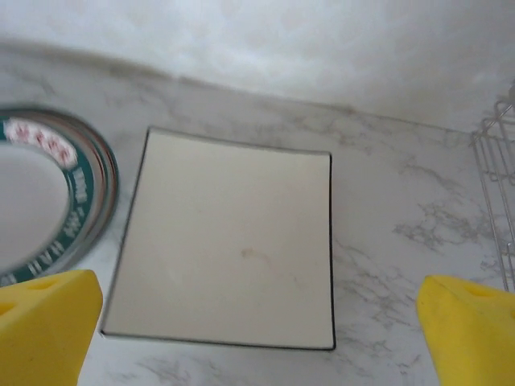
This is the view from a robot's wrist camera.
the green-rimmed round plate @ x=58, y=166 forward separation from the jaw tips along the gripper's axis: 8.2 inches.
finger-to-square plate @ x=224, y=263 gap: 9.6 inches.
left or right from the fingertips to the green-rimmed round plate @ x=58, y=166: Left.
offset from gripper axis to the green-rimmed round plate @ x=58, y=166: 7.9 inches left and 2.3 inches down.
